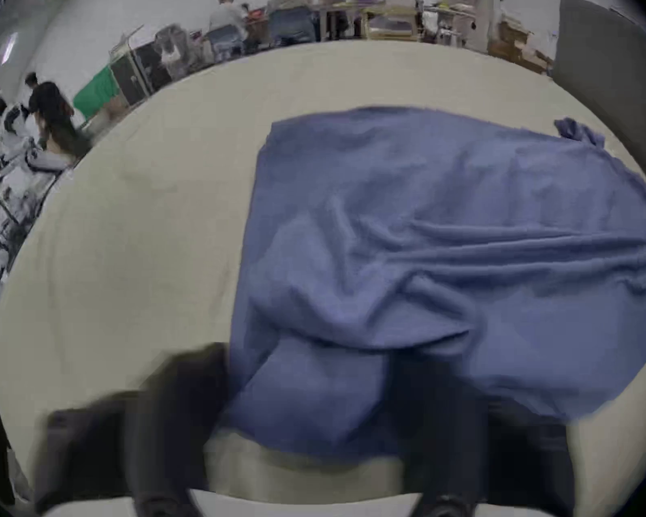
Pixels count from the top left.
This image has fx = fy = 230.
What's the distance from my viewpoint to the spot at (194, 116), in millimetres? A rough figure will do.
369
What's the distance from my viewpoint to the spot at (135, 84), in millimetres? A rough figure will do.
2482
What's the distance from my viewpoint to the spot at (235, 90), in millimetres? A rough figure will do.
420
